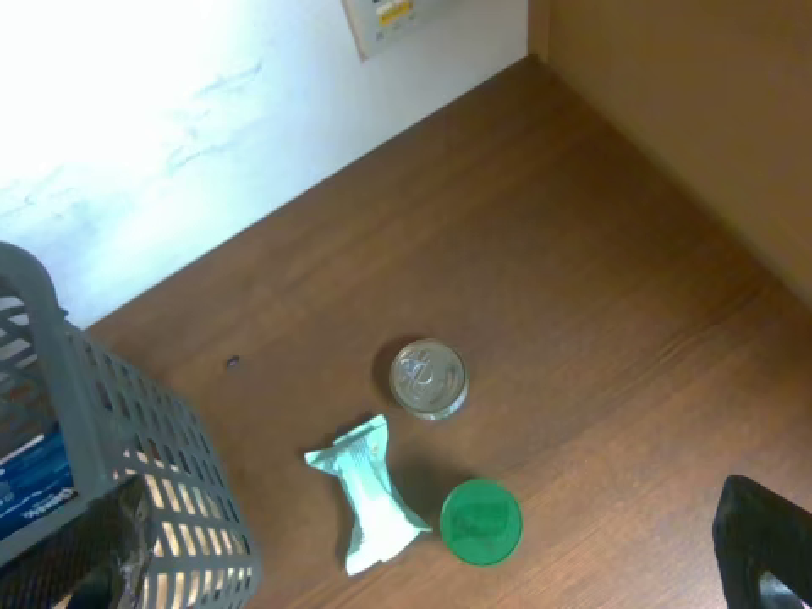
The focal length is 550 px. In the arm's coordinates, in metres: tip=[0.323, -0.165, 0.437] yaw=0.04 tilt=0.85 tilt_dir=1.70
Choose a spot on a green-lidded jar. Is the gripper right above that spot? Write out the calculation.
Green-lidded jar: at (482, 513)
Where the gripper would land: (491, 534)
Offset right in the picture ≈ -0.006 m
Offset up in the picture ≈ 0.016 m
Picture right, in the arm's axes = (cos(yaw), sin(yaw)) = (cos(0.04), sin(0.04)) = (0.999, 0.040)
Picture up, in the arm's axes = (-sin(yaw), cos(yaw)) = (-0.040, 0.999)
Move = offset right * picture right + offset up * picture up = -0.006 * (0.999, 0.040) + 0.016 * (-0.040, 0.999) = (-0.007, 0.016) m
New position = tip + move = (0.323, -0.165) + (-0.007, 0.016) = (0.316, -0.149) m
Distance to move = sqrt((-0.007)^2 + 0.016^2) = 0.017 m
Lined up (within 0.02 m)? 0.017 < 0.02, so yes
